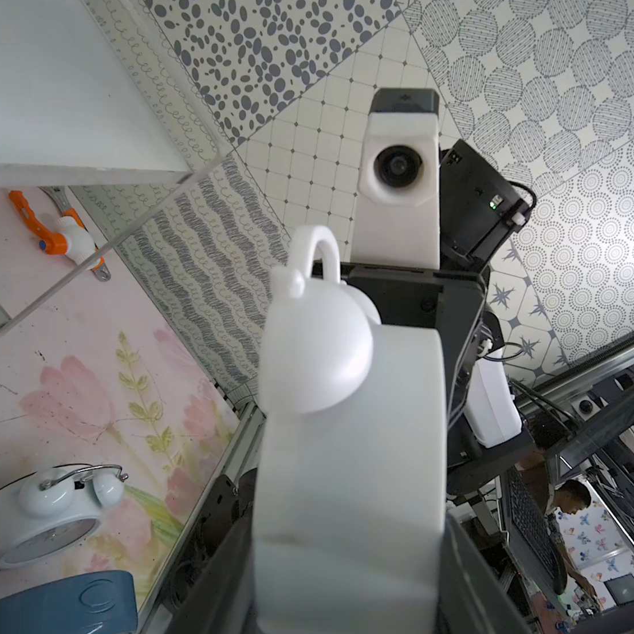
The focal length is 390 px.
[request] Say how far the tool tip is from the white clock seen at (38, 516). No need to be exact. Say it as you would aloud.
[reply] Three hundred thirty-three millimetres.
